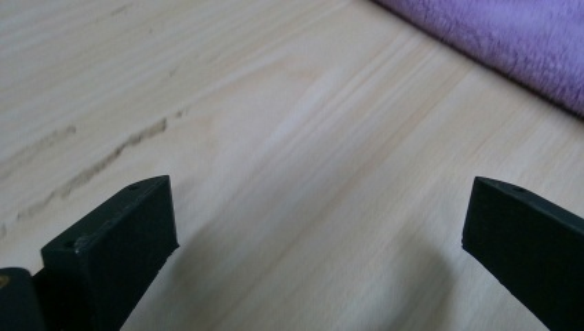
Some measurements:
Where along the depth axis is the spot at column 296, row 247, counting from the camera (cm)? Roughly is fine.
10
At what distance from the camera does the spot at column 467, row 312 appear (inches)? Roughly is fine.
4
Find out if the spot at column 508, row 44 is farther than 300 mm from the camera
No.
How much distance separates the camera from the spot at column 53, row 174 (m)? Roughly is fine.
0.12
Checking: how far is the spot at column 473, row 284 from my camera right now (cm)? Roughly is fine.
10
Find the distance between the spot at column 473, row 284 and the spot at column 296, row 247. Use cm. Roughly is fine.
6
